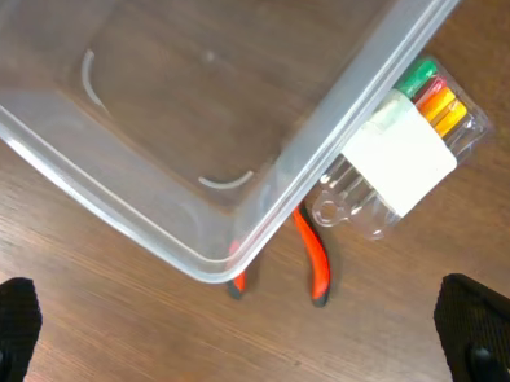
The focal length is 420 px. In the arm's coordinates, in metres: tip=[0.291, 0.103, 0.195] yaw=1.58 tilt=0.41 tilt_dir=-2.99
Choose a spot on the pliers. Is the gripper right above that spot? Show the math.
Pliers: pixel (319, 258)
Spot straight below the gripper: (257, 181)
Error right in the picture ≈ 0.044 m
Error up in the picture ≈ -0.051 m
Picture right, in the arm's axes = (cos(yaw), sin(yaw)) = (cos(1.58), sin(1.58)) = (-0.009, 1.000)
Picture up, in the arm's axes = (-sin(yaw), cos(yaw)) = (-1.000, -0.009)
Move = error right × picture right + error up × picture up = 0.044 × (-0.009, 1.000) + (-0.051) × (-1.000, -0.009) = (0.051, 0.044) m
Target = tip + move = (0.291, 0.103) + (0.051, 0.044) = (0.342, 0.147) m
Distance to move = √(0.051² + 0.044²) = 0.067 m
Lined up (within 0.02 m)? 0.067 ≥ 0.02, so no
